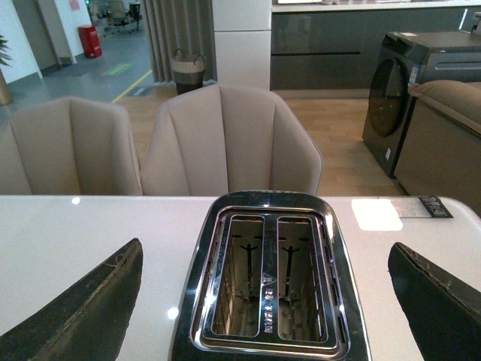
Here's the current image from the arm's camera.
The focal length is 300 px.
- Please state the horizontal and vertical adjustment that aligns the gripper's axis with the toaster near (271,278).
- Move 2.0 cm right and 14.0 cm down to align with the toaster near (271,278).
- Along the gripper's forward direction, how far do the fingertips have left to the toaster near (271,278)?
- Estimated 11.5 cm.
